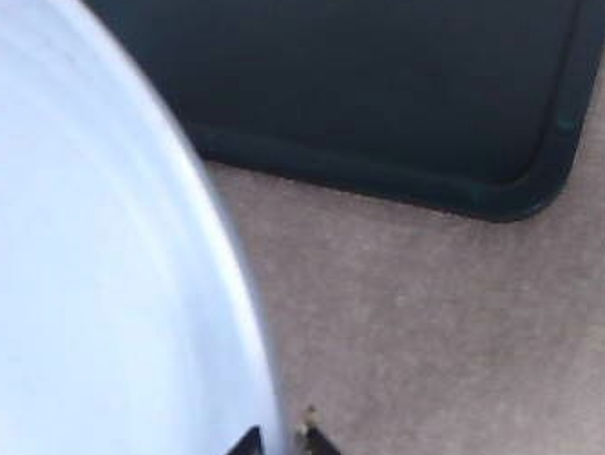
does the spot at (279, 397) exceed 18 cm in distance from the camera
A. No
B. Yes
A
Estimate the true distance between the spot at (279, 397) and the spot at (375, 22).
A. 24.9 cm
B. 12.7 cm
A
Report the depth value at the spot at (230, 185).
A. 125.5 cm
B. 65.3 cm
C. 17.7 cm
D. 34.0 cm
D
